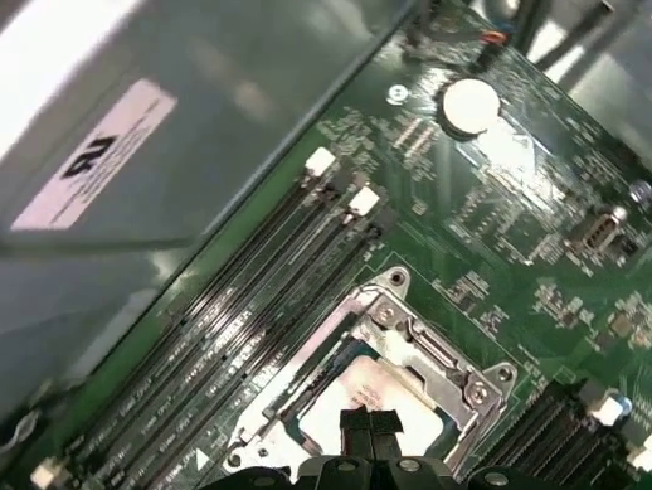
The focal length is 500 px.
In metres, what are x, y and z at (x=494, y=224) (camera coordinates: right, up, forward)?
(0.065, 0.008, 0.190)

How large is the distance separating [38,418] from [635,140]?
0.257 meters

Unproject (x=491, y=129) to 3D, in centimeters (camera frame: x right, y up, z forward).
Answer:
(6.4, 4.5, 18.9)

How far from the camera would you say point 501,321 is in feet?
0.627

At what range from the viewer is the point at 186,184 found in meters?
0.129

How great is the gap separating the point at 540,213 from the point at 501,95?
0.048 m

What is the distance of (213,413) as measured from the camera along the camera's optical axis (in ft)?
0.635

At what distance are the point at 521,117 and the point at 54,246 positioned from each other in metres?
0.166

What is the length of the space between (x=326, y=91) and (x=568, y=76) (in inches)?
4.08

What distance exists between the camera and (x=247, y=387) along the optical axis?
19.3cm

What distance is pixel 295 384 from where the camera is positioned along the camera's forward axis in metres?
0.192

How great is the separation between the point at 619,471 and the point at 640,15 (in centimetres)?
18.0

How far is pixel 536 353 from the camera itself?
191 mm

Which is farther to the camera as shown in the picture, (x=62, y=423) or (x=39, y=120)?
(x=62, y=423)

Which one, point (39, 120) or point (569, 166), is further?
point (569, 166)

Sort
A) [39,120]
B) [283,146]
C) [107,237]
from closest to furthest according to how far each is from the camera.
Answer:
[39,120], [107,237], [283,146]

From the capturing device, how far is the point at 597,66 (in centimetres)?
20.2

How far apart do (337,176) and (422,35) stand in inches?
2.60

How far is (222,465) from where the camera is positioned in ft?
0.639

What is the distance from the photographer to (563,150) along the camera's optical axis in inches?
7.43

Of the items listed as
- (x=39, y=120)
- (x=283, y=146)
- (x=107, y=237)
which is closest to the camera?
(x=39, y=120)

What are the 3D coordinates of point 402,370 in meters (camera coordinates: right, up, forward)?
(0.029, -0.047, 0.186)
